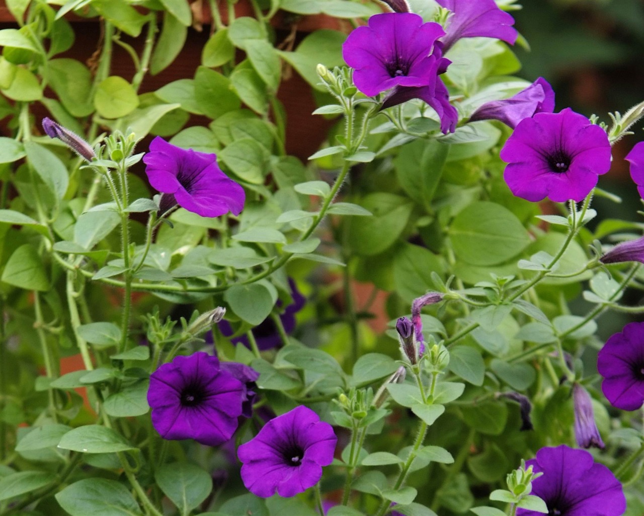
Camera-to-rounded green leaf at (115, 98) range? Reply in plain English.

0.701 m or so.

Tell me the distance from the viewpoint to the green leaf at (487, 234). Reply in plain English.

The green leaf at (487, 234) sits about 0.723 m away.

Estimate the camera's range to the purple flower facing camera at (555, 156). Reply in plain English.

That's 0.587 m.

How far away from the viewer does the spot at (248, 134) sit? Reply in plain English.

Close to 0.709 m.

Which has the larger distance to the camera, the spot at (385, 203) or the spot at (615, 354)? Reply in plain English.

The farther one is the spot at (385, 203).

